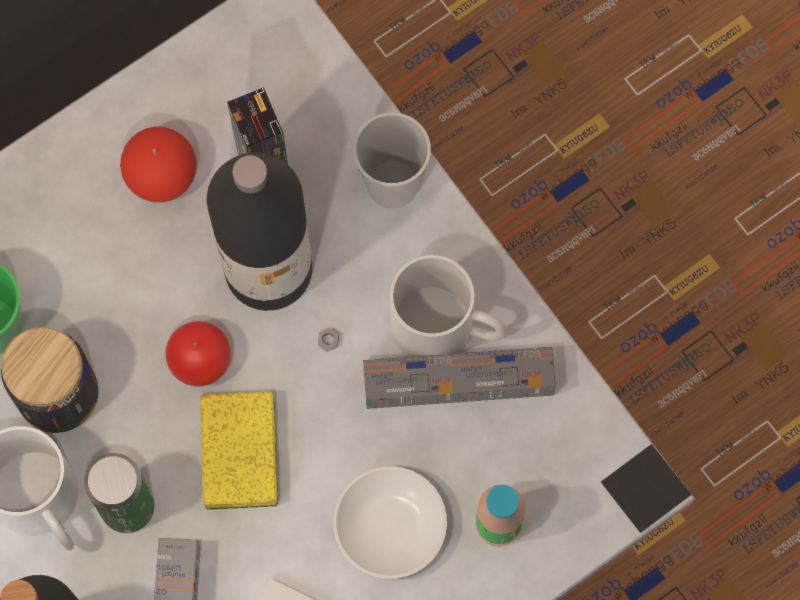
- How far is the box at 459,377 away from the mug at 35,484, in m? Leave out the unit.
= 0.43
- For this image, determine the depth of the box at 459,377. Answer in m. Leave out the unit.
= 2.53
- From the surface at 297,278, how far is the bowl at 390,522, in m? Leave out the unit.
= 0.25
- What's the depth to the mug at 35,484, in m? Leave out the unit.
= 2.54
- Checking: how far is the bowl at 390,522 from my camera right now, in m? Leave out the unit.
= 2.52
- Camera-to-surface at 398,405 range, in m? Leave out the unit.
= 2.55
